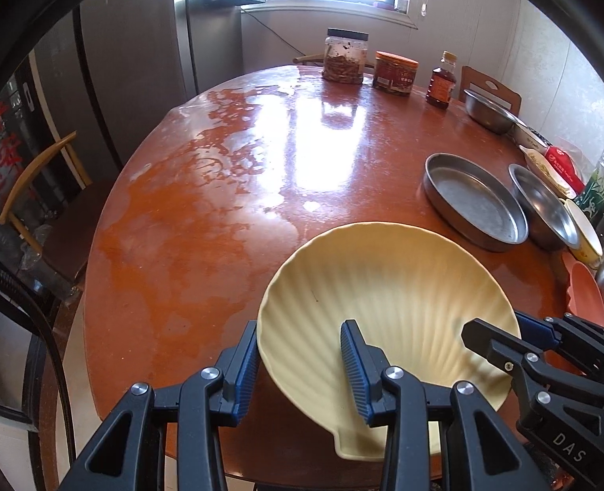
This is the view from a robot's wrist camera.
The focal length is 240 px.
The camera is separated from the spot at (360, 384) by 3 in.
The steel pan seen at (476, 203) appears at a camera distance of 9 in.
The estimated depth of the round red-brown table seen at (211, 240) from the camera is 7 in.
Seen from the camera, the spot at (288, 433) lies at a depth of 4 in.
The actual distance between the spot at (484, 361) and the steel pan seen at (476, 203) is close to 7 in.
